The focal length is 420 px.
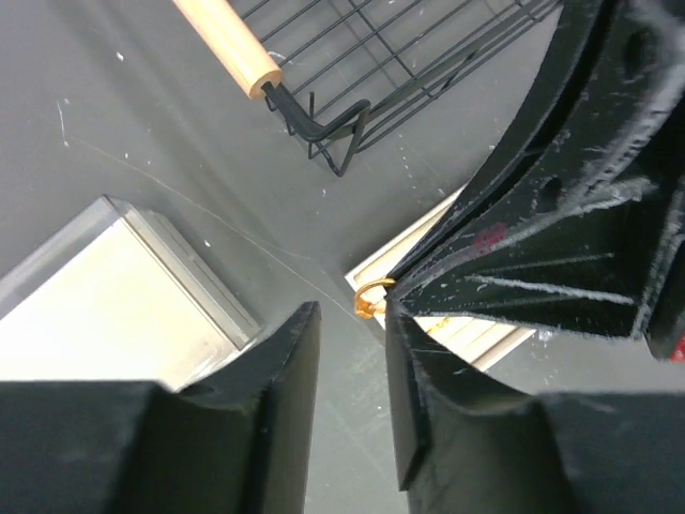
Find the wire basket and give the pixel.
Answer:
(353,64)

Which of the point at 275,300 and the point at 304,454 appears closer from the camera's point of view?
the point at 304,454

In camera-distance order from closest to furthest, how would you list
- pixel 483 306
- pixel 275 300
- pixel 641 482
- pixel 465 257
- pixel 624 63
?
pixel 641 482 → pixel 624 63 → pixel 465 257 → pixel 483 306 → pixel 275 300

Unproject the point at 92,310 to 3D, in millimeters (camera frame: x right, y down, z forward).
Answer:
(-198, 40, 321)

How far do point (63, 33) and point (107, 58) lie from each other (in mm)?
45

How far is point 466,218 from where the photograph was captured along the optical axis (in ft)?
0.412

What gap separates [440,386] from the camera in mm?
75

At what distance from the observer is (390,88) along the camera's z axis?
0.378 metres

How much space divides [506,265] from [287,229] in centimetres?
26.9

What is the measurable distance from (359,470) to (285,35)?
0.395 metres

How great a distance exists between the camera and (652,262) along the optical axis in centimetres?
9.8

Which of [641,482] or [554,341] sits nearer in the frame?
[641,482]

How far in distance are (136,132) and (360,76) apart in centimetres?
20.7

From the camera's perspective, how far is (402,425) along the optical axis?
0.295 feet

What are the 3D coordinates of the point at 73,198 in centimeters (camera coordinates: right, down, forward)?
(-24.5, -5.3, 36.9)

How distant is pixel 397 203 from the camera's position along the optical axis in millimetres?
378

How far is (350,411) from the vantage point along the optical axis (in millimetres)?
372

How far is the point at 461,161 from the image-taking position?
1.250ft
